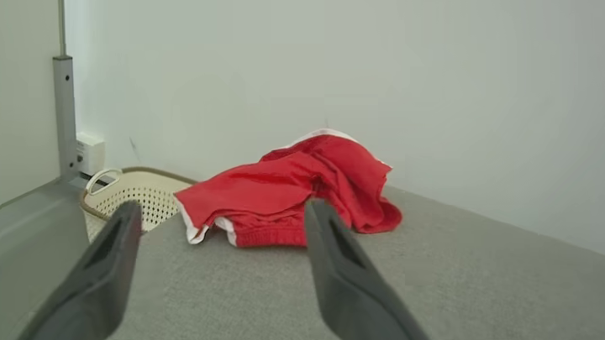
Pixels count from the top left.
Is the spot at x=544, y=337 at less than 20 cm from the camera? no
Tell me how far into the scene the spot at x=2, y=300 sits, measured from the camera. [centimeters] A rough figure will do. 67
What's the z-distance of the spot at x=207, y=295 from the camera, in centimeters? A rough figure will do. 33
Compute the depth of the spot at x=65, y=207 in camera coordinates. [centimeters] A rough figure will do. 95
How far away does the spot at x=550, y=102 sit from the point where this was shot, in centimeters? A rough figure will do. 65
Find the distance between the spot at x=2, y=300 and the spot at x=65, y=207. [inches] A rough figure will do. 13
